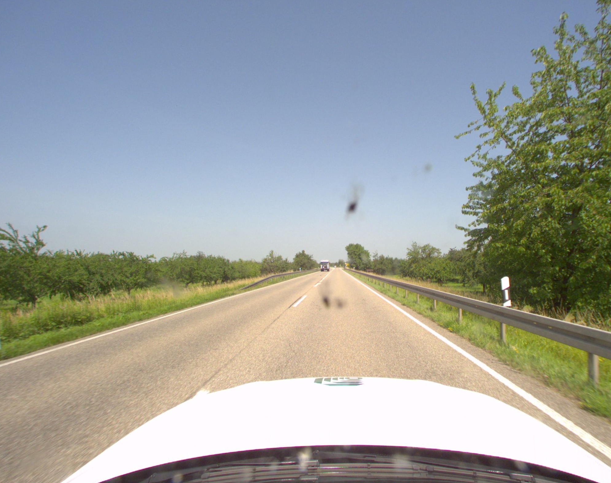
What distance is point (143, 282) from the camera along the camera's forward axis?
3197 centimetres

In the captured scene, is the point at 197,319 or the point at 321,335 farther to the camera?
the point at 197,319

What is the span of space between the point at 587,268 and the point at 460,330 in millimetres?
5037

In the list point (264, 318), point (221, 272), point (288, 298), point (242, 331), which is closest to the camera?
point (242, 331)

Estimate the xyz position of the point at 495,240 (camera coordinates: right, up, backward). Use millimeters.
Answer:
(7227, 24, -10623)

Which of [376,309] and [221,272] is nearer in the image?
[376,309]

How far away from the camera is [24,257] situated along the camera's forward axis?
76.3 ft

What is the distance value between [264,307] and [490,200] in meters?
8.93

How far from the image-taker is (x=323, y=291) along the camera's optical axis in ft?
58.8

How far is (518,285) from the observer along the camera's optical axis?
8.86m

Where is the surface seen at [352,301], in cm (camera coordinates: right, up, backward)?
(201, -253, -1225)

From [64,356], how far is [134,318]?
12.3 ft

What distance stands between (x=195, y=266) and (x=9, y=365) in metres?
43.4

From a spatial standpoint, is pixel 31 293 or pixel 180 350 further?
pixel 31 293

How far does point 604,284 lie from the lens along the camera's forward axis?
7.16 m

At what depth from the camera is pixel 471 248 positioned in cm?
1251

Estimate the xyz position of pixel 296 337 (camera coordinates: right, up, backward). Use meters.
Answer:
(-0.18, -2.04, -6.27)

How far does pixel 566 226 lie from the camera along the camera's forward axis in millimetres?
8094

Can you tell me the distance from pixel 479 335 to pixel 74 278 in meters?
27.7

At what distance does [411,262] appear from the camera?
6801cm

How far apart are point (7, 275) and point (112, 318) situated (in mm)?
16337

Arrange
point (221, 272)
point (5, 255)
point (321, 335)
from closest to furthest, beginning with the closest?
1. point (321, 335)
2. point (5, 255)
3. point (221, 272)

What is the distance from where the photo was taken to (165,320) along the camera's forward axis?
362 inches
